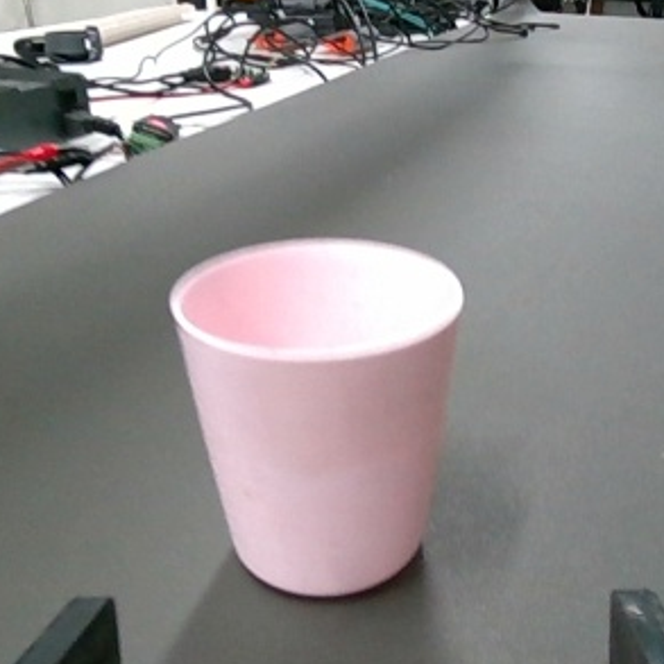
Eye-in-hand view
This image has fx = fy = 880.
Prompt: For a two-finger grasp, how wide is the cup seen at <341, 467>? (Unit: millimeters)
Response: 64

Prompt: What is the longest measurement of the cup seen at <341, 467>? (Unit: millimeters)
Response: 101

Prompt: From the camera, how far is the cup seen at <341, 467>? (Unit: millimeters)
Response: 221

